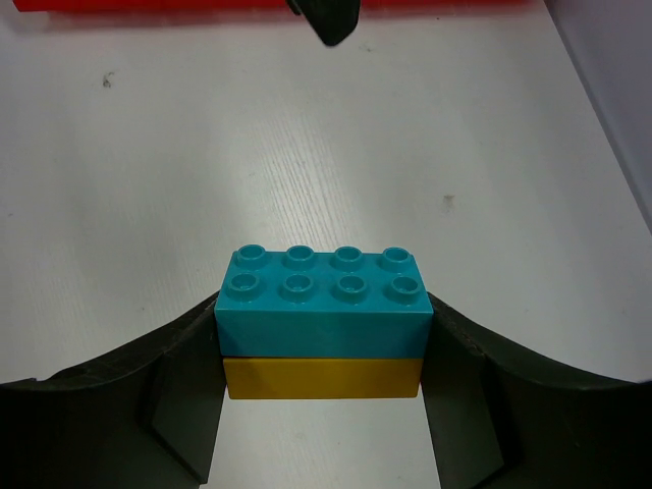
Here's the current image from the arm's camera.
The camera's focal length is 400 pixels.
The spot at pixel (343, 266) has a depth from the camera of 5.1 inches.
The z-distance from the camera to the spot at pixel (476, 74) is 18.8 inches.
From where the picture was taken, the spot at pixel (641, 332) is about 17.6 inches away.
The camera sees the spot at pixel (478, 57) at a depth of 19.1 inches.
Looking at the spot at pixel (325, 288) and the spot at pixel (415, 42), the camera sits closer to the spot at pixel (325, 288).
